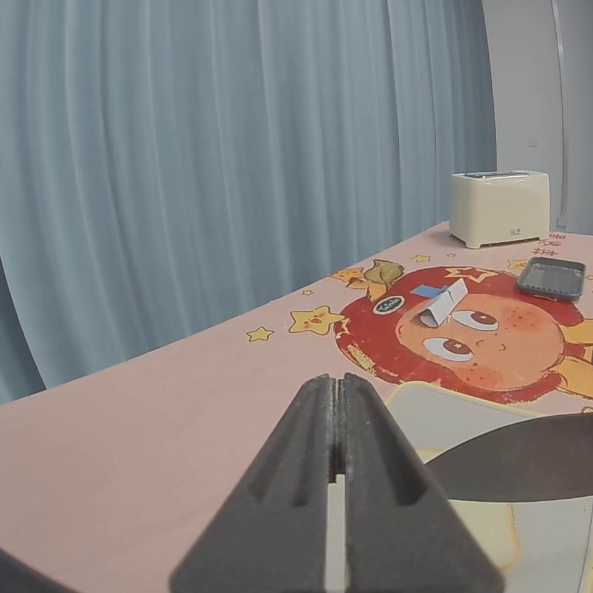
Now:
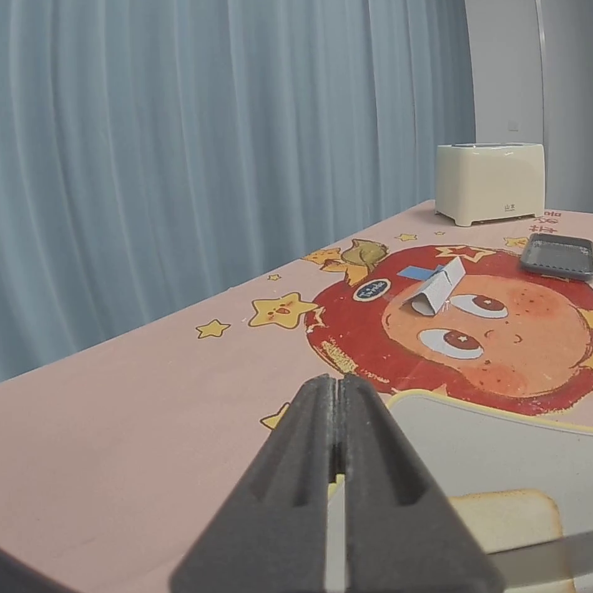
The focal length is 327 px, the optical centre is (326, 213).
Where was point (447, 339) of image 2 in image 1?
[445, 346]
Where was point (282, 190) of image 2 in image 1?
[309, 209]
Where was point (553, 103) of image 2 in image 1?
[572, 118]
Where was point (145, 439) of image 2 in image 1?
[217, 415]
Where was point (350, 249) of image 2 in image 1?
[371, 268]
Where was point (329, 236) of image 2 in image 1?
[353, 252]
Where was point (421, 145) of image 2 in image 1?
[441, 162]
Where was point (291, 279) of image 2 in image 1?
[321, 295]
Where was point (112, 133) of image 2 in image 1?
[158, 159]
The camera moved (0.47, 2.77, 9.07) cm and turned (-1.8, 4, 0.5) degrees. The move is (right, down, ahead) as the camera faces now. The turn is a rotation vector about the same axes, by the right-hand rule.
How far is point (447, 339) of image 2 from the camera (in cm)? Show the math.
Same point in image 1: (445, 346)
Lens distortion: too large to triangulate
Depth by eye: about 28.7 cm
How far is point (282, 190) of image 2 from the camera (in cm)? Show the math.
Same point in image 1: (309, 209)
Lens distortion: small
With the camera's turn undone = (309, 209) rotated by (1.8, -4, -0.5) degrees = (286, 199)
Parallax in y = 199 - 190 = 9 px, too small to triangulate
Depth by eye: about 113.3 cm
